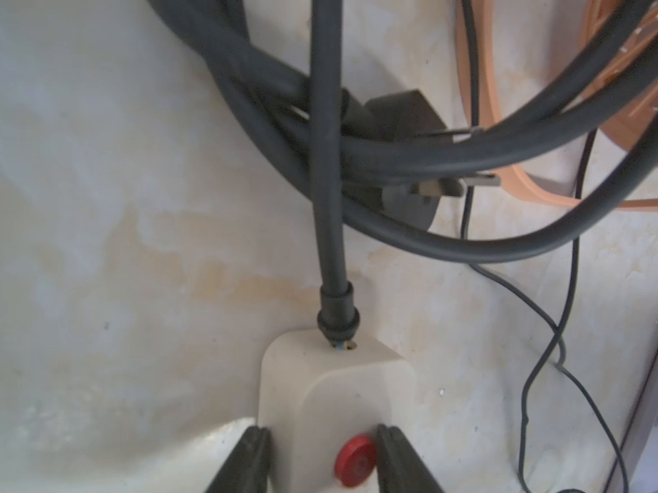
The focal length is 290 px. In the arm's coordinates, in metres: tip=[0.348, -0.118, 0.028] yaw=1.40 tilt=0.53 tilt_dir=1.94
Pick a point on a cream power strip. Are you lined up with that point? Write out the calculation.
Cream power strip: pixel (330, 400)
Where the gripper would land: (314, 435)
Offset right in the picture ≈ -0.001 m
Offset up in the picture ≈ 0.019 m
Picture right, in the arm's axes = (cos(yaw), sin(yaw)) = (cos(1.40), sin(1.40)) = (0.170, 0.985)
Picture up, in the arm's axes = (-sin(yaw), cos(yaw)) = (-0.985, 0.170)
Move = offset right × picture right + offset up × picture up = -0.001 × (0.170, 0.985) + 0.019 × (-0.985, 0.170) = (-0.019, 0.002) m
Target = tip + move = (0.348, -0.118) + (-0.019, 0.002) = (0.329, -0.116) m
Length of the move = √((-0.019)² + 0.002²) = 0.019 m
Lined up (within 0.02 m)? 0.019 < 0.02, so yes
